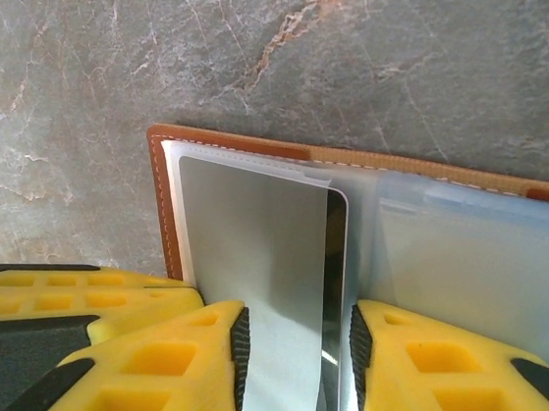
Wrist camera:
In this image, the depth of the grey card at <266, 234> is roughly 0.10 m.
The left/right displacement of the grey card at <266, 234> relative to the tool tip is 0.01 m left.
